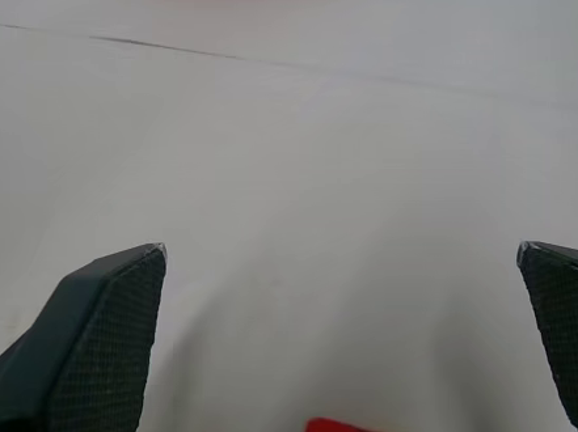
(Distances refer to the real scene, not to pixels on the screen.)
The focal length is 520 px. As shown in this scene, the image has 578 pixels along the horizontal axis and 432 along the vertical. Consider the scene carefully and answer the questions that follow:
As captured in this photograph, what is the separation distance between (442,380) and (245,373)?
2.07 inches

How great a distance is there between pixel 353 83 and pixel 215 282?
0.129 m

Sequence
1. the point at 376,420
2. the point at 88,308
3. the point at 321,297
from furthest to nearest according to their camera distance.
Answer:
the point at 321,297 > the point at 376,420 > the point at 88,308

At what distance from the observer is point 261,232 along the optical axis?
0.179m

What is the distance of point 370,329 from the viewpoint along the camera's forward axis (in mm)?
151

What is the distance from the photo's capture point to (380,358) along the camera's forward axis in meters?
0.144

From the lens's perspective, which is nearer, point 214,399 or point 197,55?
point 214,399

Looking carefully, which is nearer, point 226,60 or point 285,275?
point 285,275

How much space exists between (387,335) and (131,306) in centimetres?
8.7

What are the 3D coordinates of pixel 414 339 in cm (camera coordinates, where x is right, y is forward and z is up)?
(3.6, 14.7, -3.5)

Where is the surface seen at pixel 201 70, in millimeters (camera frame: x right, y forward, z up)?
(-43, 254, 72)

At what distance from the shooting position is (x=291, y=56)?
0.263 meters

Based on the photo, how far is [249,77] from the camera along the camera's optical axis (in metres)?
0.249

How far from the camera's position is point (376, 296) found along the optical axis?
0.159m

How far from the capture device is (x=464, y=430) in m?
0.127

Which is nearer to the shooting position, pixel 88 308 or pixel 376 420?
pixel 88 308

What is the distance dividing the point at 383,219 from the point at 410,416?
0.234ft

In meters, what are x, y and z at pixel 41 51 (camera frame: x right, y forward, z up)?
(-0.129, 0.268, 0.086)

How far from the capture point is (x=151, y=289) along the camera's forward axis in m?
0.095

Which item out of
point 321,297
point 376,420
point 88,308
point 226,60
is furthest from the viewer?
point 226,60

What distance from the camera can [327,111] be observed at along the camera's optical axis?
0.229 metres

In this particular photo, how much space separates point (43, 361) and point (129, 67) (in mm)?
221

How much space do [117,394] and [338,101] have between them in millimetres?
183
